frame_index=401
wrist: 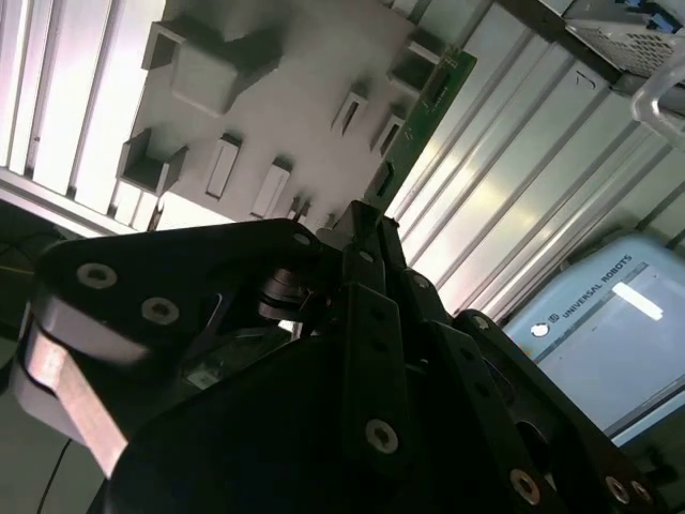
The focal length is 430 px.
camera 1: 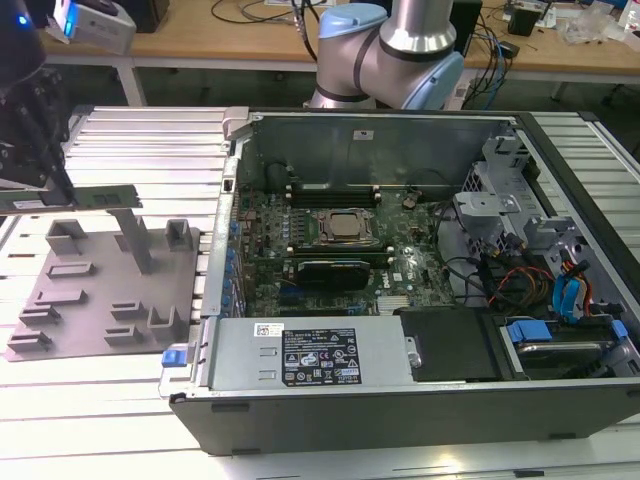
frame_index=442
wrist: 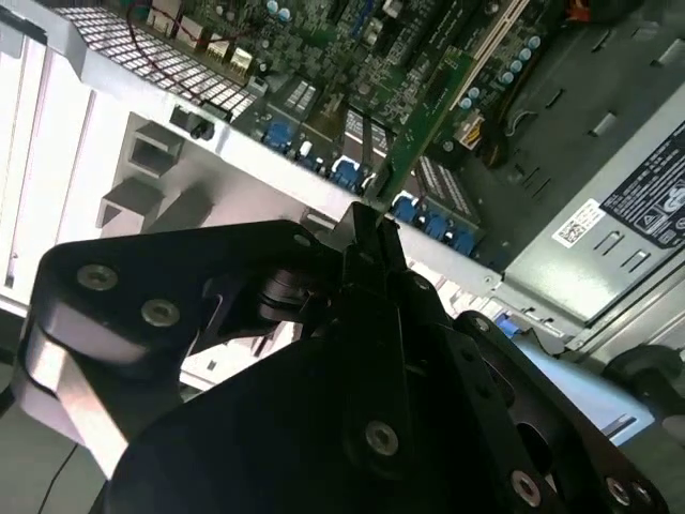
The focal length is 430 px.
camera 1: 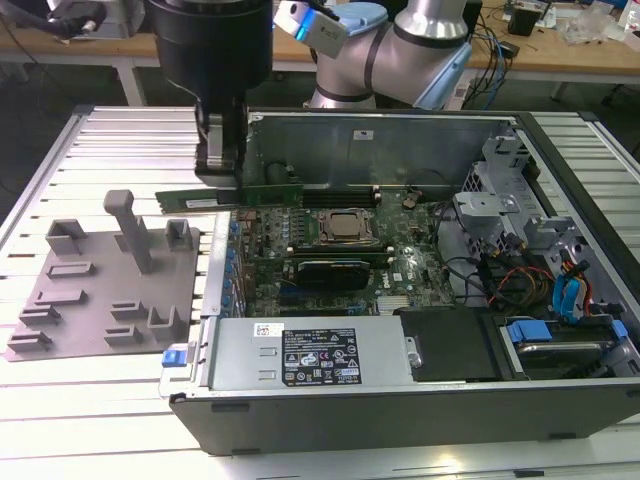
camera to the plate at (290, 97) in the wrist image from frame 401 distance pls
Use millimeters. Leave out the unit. 338
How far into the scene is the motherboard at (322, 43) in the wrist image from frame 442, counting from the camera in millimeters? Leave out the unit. 306
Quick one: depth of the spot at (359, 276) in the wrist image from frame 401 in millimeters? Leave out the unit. 112
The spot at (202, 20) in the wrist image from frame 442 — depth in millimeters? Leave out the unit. 289
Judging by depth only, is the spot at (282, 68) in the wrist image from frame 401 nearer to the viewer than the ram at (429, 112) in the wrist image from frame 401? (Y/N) N.
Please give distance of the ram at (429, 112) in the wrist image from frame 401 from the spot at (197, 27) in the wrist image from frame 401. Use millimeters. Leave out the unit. 237
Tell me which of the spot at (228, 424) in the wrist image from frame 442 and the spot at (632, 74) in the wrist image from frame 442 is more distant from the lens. spot at (632, 74) in the wrist image from frame 442
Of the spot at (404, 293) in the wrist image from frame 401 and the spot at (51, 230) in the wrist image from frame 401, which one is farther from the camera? spot at (51, 230) in the wrist image from frame 401
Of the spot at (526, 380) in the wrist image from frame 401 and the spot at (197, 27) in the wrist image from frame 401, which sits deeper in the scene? spot at (197, 27) in the wrist image from frame 401
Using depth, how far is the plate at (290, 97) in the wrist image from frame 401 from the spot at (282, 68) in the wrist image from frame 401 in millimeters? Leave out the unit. 22
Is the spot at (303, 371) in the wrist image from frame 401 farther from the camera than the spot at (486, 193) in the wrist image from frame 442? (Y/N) N.
